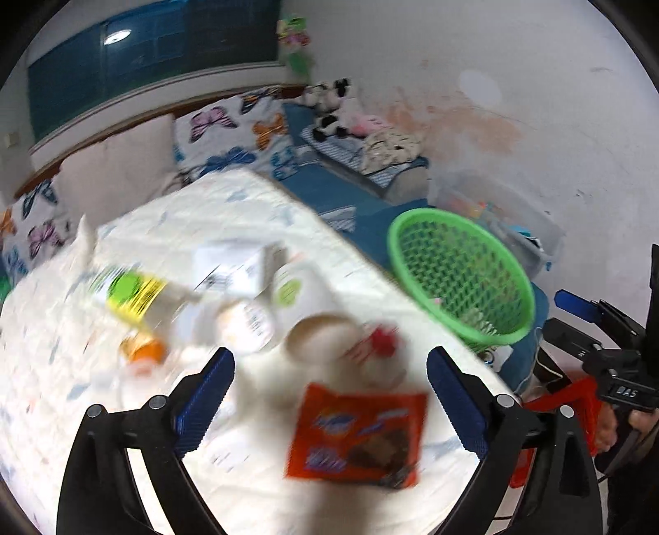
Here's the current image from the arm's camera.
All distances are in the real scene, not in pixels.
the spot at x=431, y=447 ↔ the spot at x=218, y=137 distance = 117.3 cm
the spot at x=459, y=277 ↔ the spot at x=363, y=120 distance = 93.5 cm
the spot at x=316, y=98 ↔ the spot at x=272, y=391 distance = 137.8 cm
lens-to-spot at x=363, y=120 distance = 102.3 cm
